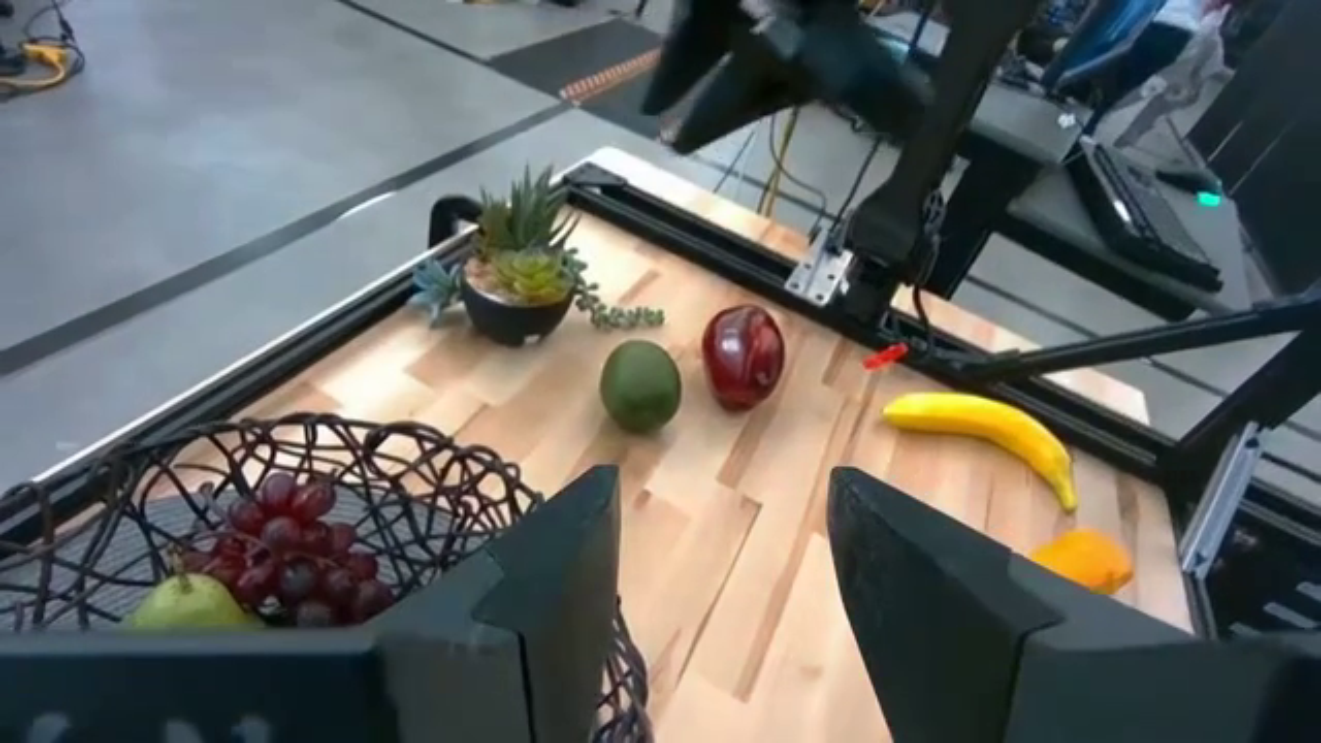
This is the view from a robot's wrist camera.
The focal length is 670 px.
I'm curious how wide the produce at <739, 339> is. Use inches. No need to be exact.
3 in.
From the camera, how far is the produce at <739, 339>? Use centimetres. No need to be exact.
58 cm.
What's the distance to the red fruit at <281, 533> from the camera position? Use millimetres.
330 mm.
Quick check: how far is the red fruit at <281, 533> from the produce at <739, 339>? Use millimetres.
376 mm.
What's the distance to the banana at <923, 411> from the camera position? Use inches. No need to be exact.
25 in.
